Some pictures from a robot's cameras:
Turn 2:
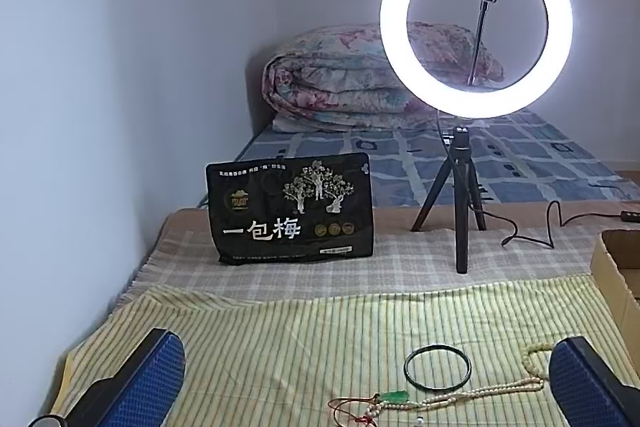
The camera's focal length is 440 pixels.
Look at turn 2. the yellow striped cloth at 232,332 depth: 48.7 centimeters
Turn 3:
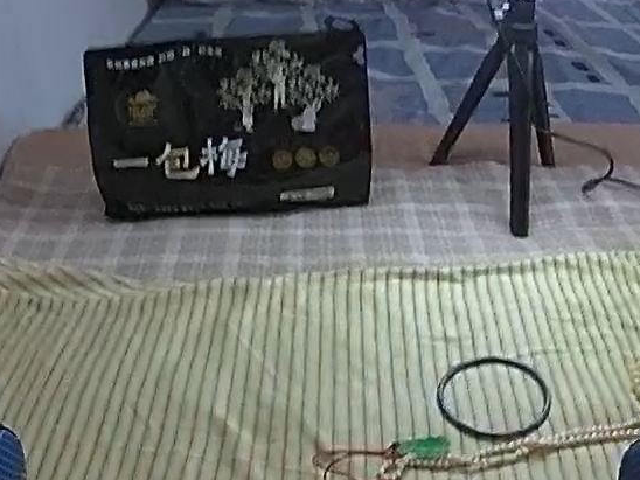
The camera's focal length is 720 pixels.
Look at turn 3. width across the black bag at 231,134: 14.7 centimeters
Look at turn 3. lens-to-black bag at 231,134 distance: 59.2 centimeters
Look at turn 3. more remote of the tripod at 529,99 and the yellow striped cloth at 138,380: The tripod
